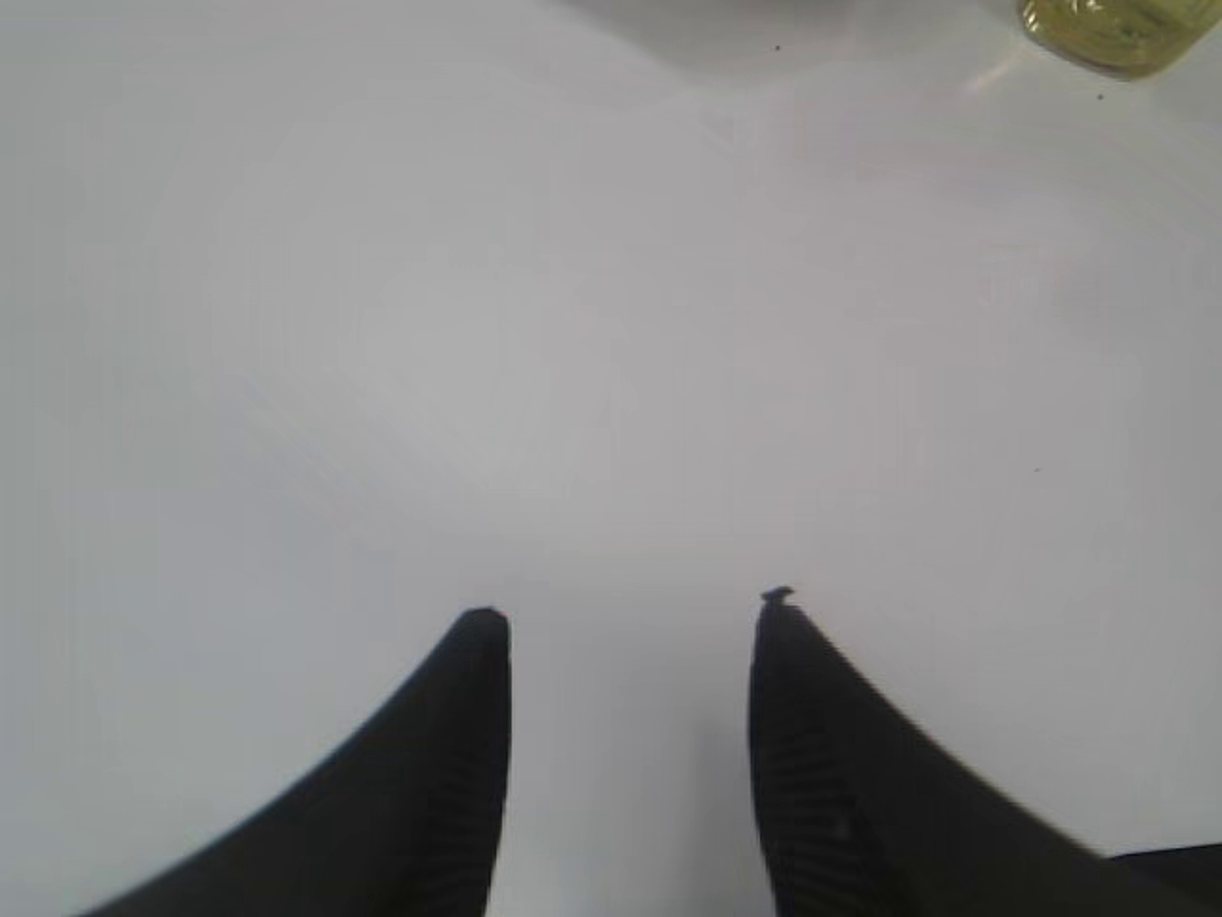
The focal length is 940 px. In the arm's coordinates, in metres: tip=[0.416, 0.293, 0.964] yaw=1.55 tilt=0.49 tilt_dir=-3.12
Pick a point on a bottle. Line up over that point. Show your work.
Bottle: pixel (1117, 37)
Where the gripper would land: (632, 591)
Offset right in the image ≈ 0.165 m
Offset up in the image ≈ 0.189 m
Image right, in the arm's axes = (cos(yaw), sin(yaw)) = (cos(1.55), sin(1.55)) = (0.021, 1.000)
Image up, in the arm's axes = (-sin(yaw), cos(yaw)) = (-1.000, 0.021)
Move = offset right × image right + offset up × image up = 0.165 × (0.021, 1.000) + 0.189 × (-1.000, 0.021) = (-0.186, 0.169) m
Target = tip + move = (0.416, 0.293) + (-0.186, 0.169) = (0.230, 0.462) m
Distance to move = √((-0.186)² + 0.169²) = 0.251 m
Lined up before the move (within 0.02 m)? 0.251 ≥ 0.02, so no
